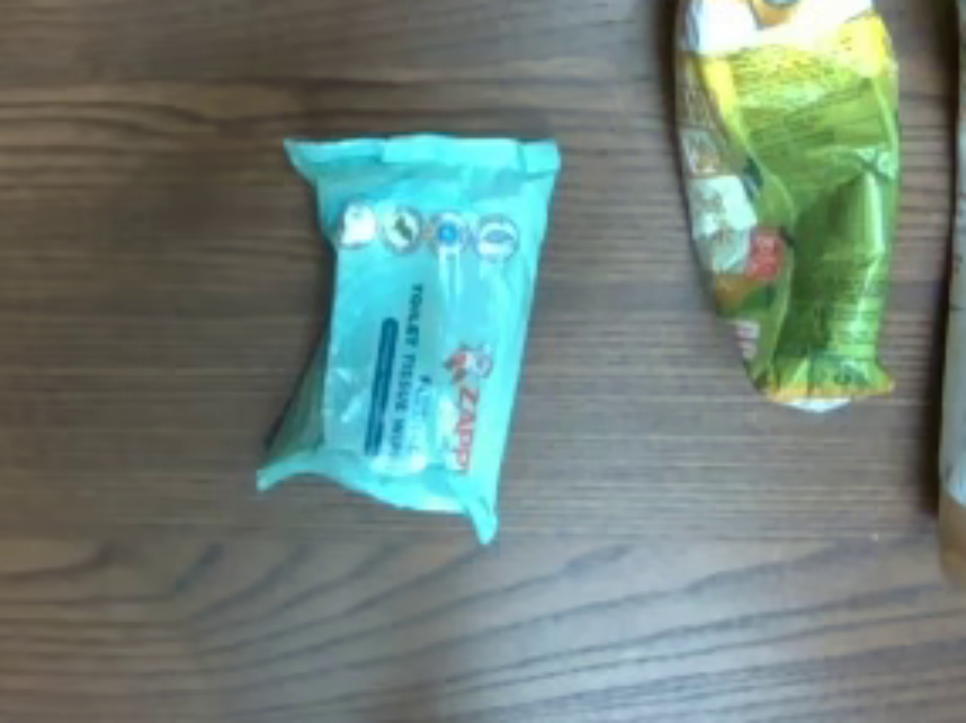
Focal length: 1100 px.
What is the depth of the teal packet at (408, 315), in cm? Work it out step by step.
Physical size ≈ 12.6 cm
Edge pixels: (391, 506), (425, 136)
Apparent size = √((425 - 391)² + (506 - 136)²) = 372 px
Distance from the camera = focal length × physical size / apparent size = 1100 × 12.6 / 372 = 37.3 cm
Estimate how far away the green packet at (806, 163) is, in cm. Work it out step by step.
Physical size ≈ 6.2 cm
Edge pixels: (682, 169), (898, 160)
Apparent size = √((898 - 682)² + (169 - 160)²) = 216 px
Distance from the camera = focal length × physical size / apparent size = 1100 × 6.2 / 216 = 31.6 cm
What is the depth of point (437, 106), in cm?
35.6
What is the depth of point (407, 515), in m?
0.382
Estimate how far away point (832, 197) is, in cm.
30.1
